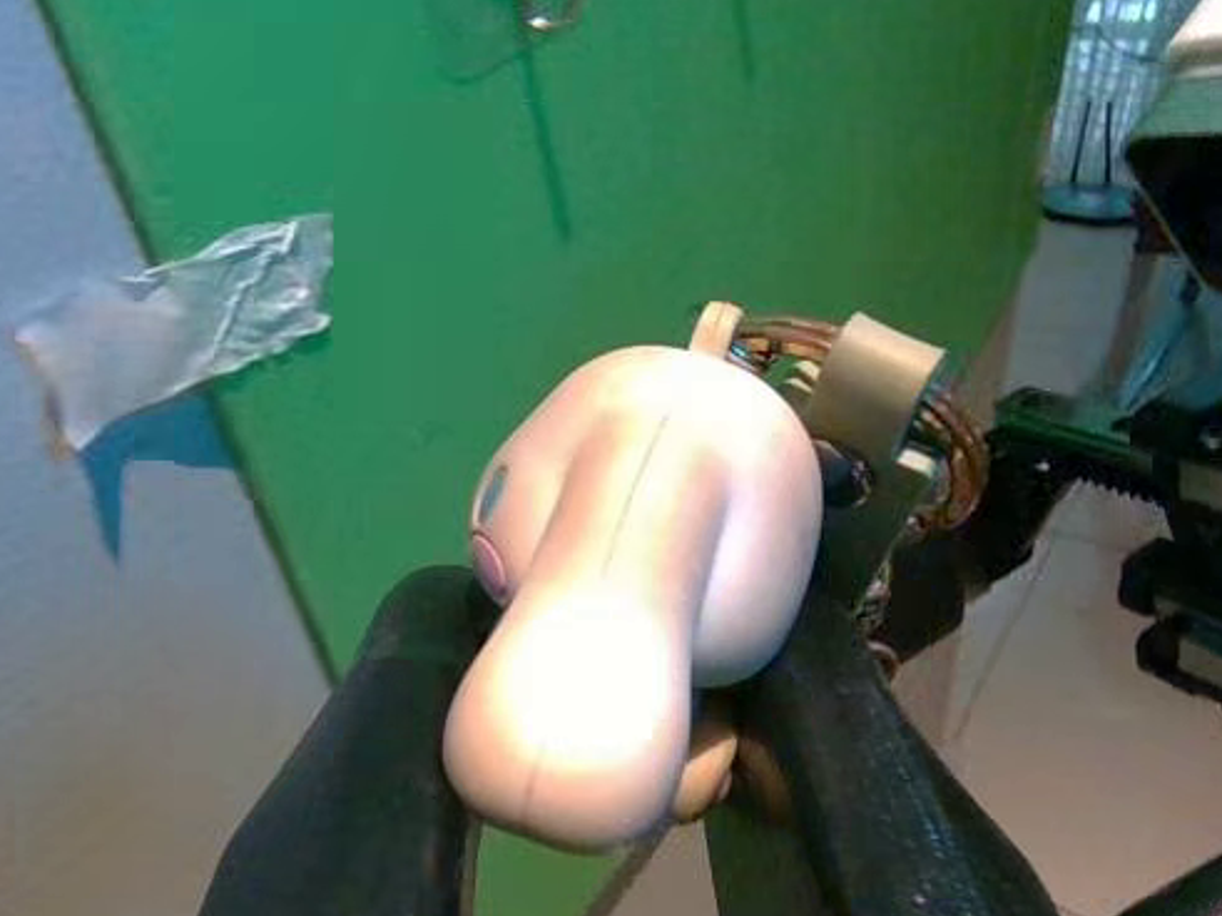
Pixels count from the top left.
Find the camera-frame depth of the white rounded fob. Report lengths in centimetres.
6.8 centimetres
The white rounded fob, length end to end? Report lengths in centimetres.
3.8 centimetres
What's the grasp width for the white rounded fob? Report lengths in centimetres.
2.5 centimetres
